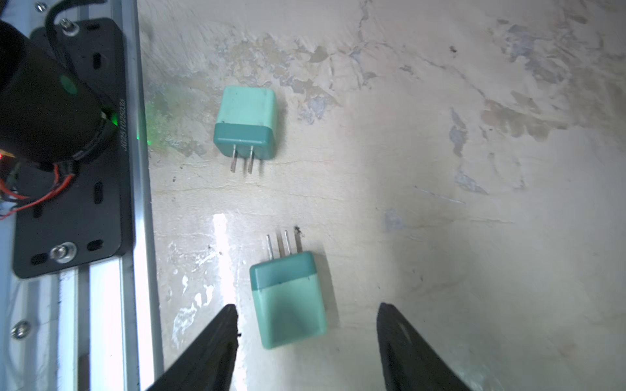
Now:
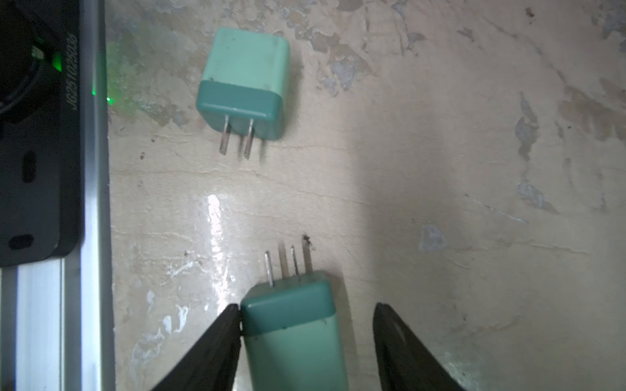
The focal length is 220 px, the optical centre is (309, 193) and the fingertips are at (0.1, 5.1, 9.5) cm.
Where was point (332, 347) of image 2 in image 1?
[314, 296]
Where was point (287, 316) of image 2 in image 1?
[281, 275]
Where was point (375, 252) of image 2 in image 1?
[349, 234]
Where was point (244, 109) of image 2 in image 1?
[246, 139]
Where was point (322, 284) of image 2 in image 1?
[306, 253]
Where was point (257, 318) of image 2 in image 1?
[261, 277]
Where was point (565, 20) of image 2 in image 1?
[480, 52]
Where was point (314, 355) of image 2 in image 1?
[302, 301]
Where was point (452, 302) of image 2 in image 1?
[411, 268]
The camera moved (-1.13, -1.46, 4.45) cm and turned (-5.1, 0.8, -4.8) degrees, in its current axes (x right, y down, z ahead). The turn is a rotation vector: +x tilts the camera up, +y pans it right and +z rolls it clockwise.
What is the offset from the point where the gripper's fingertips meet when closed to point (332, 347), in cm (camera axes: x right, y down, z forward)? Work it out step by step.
Match in image 1: (314, 296)
Lens distortion: small
Corrected for the turn = (314, 296) rotated by (5.1, -0.8, 4.8) degrees = (303, 273)
Parallax in y = 273 - 347 = -74 px
Pixels from centre = 273 - 193 = 80 px
Depth = (focal length × move down - pixels from centre × move ahead) / parallax = (220 × (-1.46) - 80 × 4.45) / (-74) = (-321.2 - 356) / (-74) = -677.2 / (-74) = 9.2 cm
Right of the camera ≈ 0.9 cm
Down from the camera ≈ 6.0 cm
Offset = (right, down, depth) - fingertips = (0.9, 6.0, 9.2) - (0.1, 5.1, 9.5) = (0.8, 0.9, -0.3) cm
If I closed now, would that point be between the fingertips? yes
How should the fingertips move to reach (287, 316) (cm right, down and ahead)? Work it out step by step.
Match in image 1: (281, 275)
Lens distortion: small
Corrected for the turn = (281, 275) rotated by (5.1, -0.8, 4.8) degrees = (273, 251)
Parallax in y = 251 - 316 = -65 px
Pixels from centre = 251 - 193 = 58 px
Depth = (focal length × move down - pixels from centre × move ahead) / parallax = (220 × (-1.46) - 58 × 4.45) / (-65) = (-321.2 - 258.1) / (-65) = -579.3 / (-65) = 8.9 cm
Right of the camera ≈ -0.9 cm
Down from the camera ≈ 4.7 cm
Offset = (right, down, depth) - fingertips = (-0.9, 4.7, 8.9) - (0.1, 5.1, 9.5) = (-1.0, -0.4, -0.6) cm
If I closed now, would that point be between the fingertips? yes
